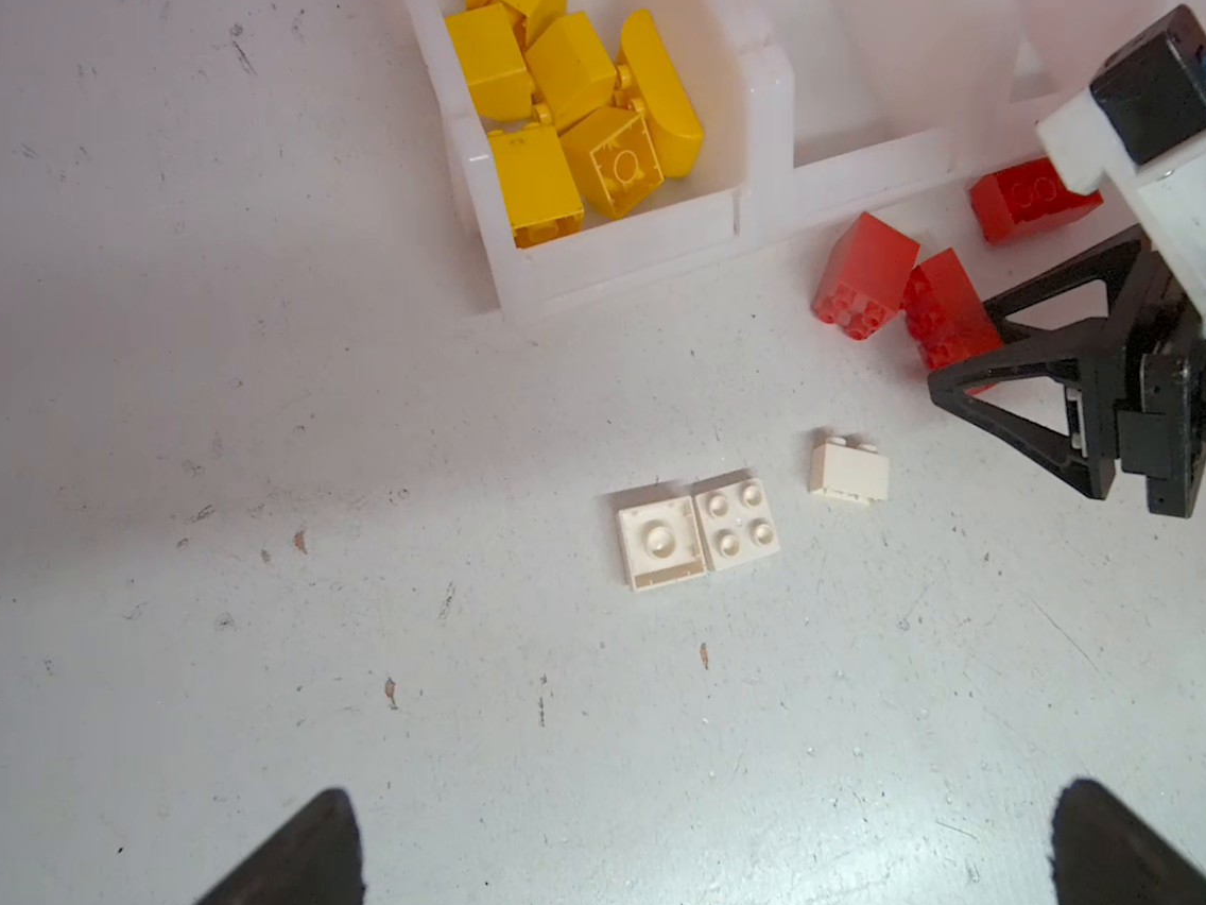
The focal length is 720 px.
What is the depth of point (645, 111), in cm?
31.6
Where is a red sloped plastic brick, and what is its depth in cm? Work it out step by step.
Location: (857, 301)
Opposite edges: (829, 258), (901, 300)
Apparent span = √((901 - 829)² + (300 - 258)²) = 83 px
True span ≈ 3.8 cm
Depth = focal length × true span / apparent span = 720 × 3.8 / 83 = 33.0 cm
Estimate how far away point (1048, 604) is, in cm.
35.0
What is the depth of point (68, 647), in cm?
24.8
